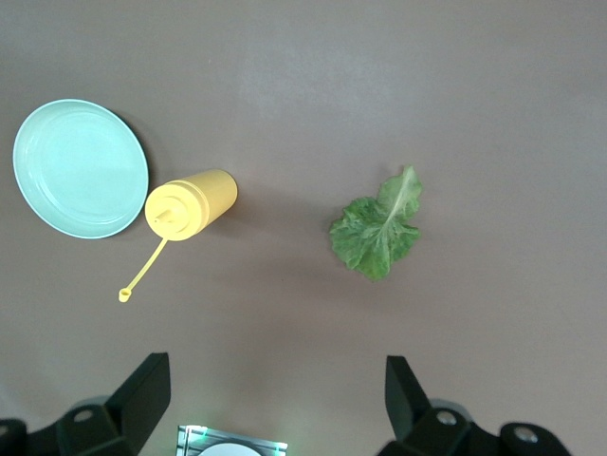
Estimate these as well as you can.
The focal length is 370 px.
Compute the left/right, up/down and forward/back components of the move to the lettuce leaf, in the hand frame.
A: 11.7 cm left, 1.9 cm up, 36.8 cm forward B: 11.7 cm right, 1.9 cm up, 36.8 cm forward
B
